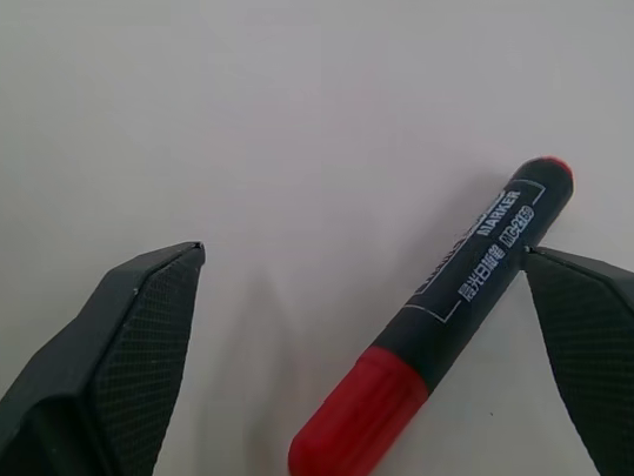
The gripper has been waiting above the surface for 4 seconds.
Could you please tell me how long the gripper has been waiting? 4 seconds.
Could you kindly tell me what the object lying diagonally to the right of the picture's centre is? It is a marker pen with a dark body and a red cap.
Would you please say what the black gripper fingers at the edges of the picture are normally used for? They are normally used for grasping and holding objects.
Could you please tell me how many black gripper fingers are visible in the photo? Two gripper fingers.
Say whether the spot at x=555, y=196 is located less than 8 inches from the camera that shot this. Answer yes or no. yes
